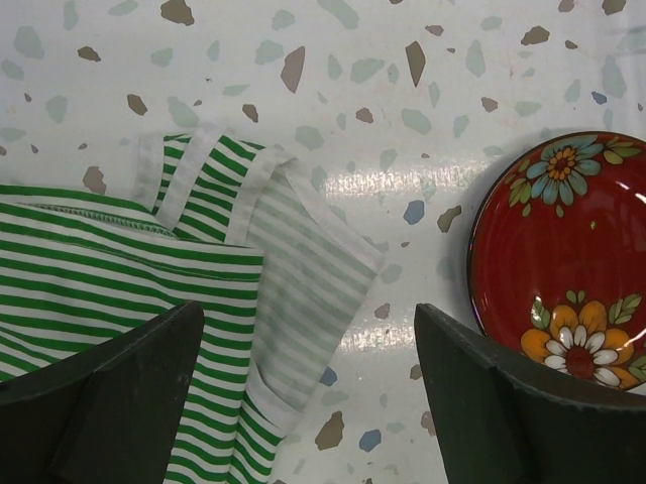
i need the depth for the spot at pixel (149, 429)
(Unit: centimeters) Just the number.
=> 10.3
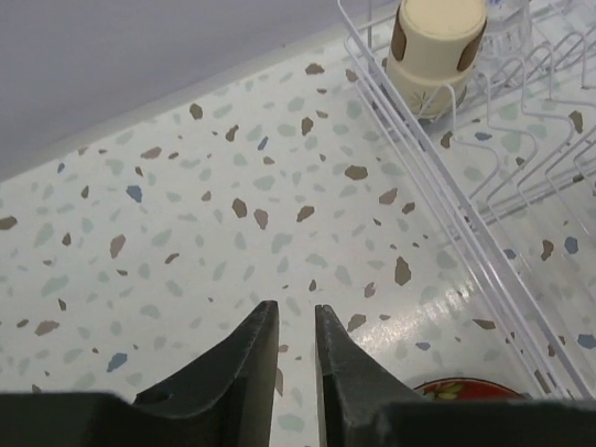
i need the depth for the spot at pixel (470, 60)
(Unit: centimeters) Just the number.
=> 33.6
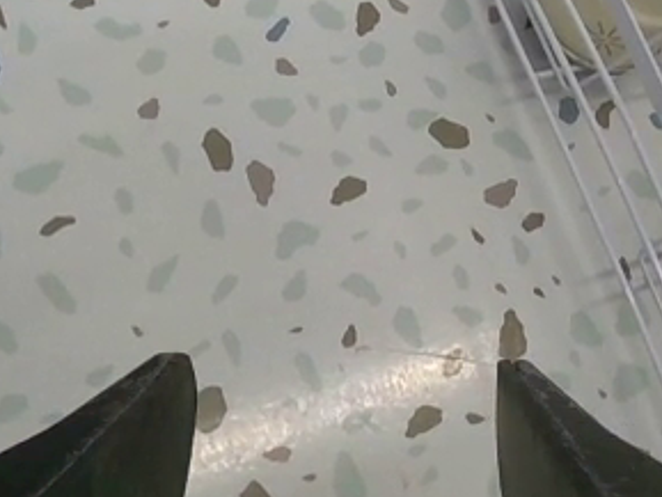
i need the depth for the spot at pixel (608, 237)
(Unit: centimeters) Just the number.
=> 43.7
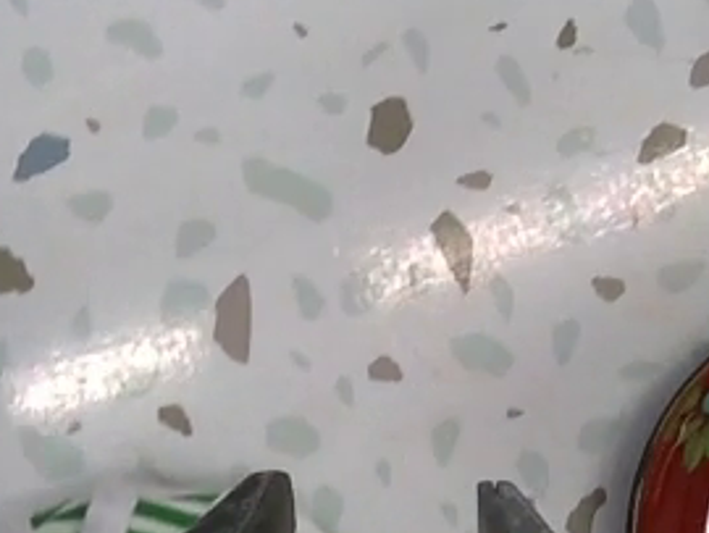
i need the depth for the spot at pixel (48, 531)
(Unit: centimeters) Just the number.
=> 30.3
